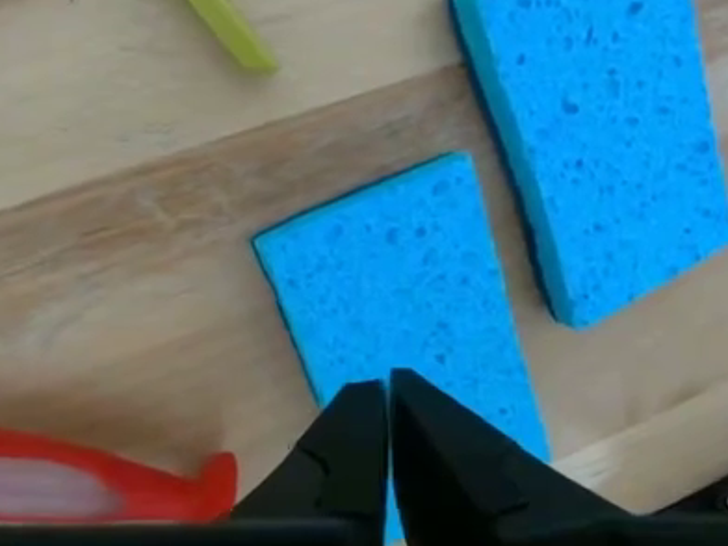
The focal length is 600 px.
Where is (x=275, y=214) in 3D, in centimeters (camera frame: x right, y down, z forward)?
(-2.4, -1.6, 16.2)

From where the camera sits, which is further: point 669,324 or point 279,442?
point 669,324

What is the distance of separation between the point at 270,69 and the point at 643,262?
127mm

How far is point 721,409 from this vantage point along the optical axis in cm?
24.3

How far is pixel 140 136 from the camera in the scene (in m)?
0.145

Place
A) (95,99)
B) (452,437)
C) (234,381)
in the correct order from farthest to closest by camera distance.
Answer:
(234,381)
(95,99)
(452,437)

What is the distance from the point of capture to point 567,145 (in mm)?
174

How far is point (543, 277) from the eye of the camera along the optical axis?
193 millimetres

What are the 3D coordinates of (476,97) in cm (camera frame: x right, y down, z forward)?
(3.2, -5.0, 17.5)

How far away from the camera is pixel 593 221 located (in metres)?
0.182

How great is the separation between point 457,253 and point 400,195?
2.4 cm

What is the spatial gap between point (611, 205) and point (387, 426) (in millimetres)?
126

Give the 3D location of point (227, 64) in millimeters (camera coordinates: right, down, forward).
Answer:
(-34, -52, 149)

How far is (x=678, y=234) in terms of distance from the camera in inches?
7.64

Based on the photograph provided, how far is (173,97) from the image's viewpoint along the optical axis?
0.479 feet

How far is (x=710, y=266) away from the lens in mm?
223

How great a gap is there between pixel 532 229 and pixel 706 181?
0.186 feet

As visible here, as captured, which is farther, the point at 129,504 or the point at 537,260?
the point at 537,260

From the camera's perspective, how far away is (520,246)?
193 mm

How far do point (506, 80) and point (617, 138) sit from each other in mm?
42

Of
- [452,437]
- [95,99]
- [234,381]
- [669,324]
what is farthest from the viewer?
[669,324]

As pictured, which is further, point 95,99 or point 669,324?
point 669,324

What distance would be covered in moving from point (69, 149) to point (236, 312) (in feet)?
0.195
